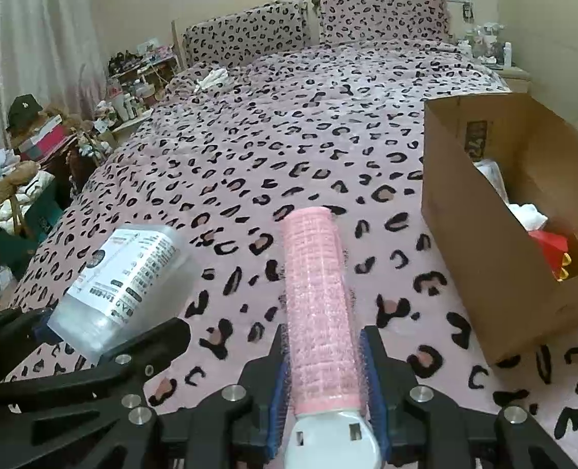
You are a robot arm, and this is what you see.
please estimate depth for the open brown cardboard box seen at <496, 265>
(in cm) No need to be exact. Leave out the unit. Answer: 21
How much distance separates the camera from pixel <560, 389> (cm)? No need to be exact. Leave out the unit. Answer: 19
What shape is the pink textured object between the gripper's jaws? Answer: A long cylinder
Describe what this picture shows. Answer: A black gripper reaches over a bed with a pale pink animal-print cover, with a pink textured item between its jaws, a clear labelled package on the left and an open cardboard box on the right.
